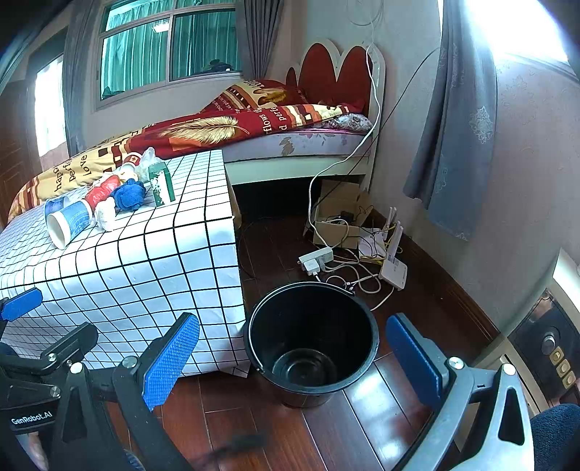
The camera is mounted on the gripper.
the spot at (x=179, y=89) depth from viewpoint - 152.7 centimetres
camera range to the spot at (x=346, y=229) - 91.7 centimetres
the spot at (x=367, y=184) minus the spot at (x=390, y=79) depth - 36.2 centimetres
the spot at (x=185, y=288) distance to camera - 32.3 centimetres
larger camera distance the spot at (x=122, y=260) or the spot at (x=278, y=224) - The spot at (x=278, y=224)
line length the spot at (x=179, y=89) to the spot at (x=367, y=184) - 196.8 centimetres
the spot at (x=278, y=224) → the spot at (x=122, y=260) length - 89.5 centimetres
